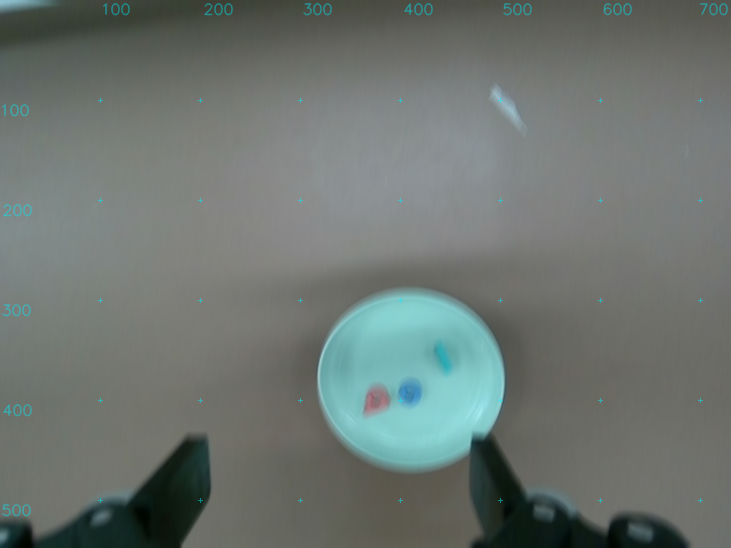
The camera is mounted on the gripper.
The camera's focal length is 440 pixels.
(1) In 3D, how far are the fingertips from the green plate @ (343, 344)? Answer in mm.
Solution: 320
